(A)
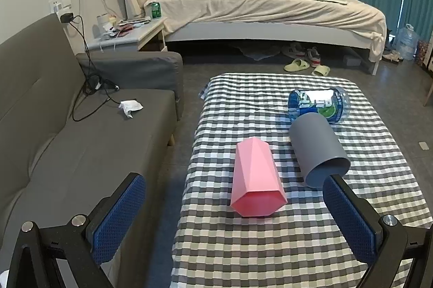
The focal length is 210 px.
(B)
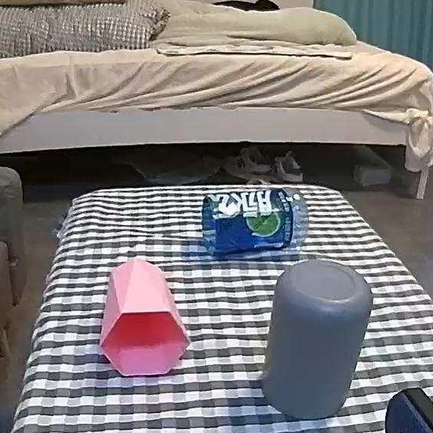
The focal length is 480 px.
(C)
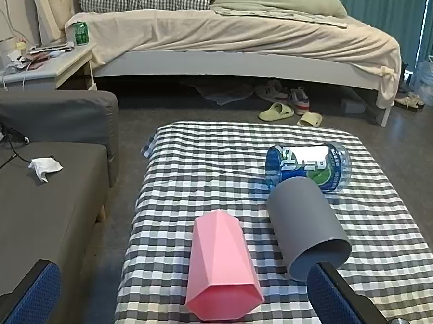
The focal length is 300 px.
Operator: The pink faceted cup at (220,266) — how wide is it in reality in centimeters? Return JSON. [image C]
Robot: {"answer_cm": 5.8}
